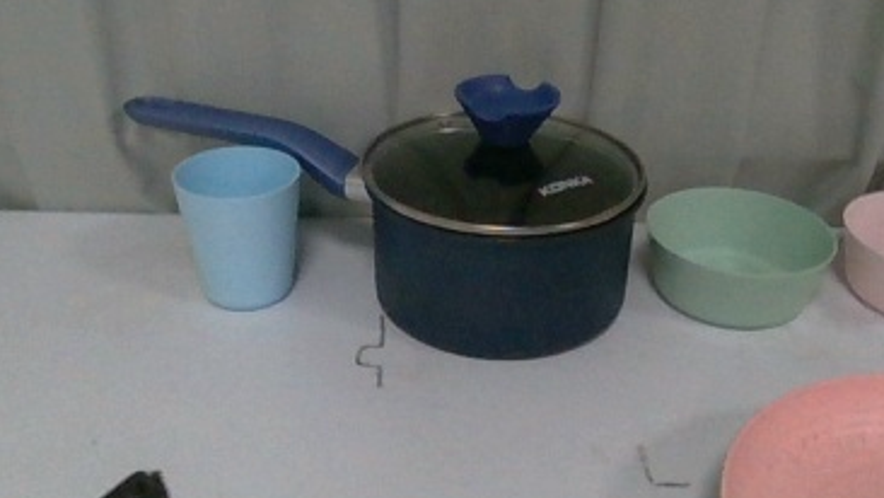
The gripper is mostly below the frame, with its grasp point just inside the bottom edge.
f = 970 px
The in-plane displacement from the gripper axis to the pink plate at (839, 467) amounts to 7.2 in right and 9.6 in down.
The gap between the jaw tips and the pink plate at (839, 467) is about 16.3 in.
